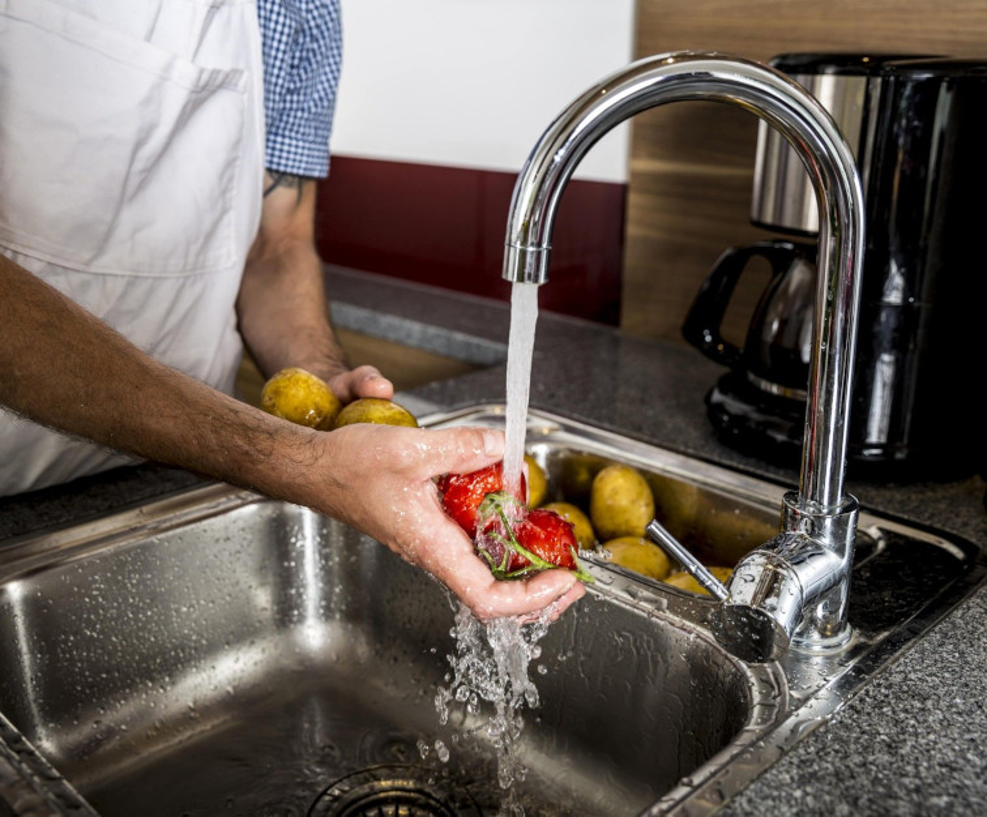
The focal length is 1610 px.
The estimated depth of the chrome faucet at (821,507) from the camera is 45.7 in.
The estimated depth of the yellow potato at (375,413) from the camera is 52.4 in.
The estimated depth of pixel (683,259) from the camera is 75.3 in.
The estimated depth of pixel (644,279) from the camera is 77.8 in.
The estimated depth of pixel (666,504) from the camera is 59.4 in.
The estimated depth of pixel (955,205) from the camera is 53.8 in.
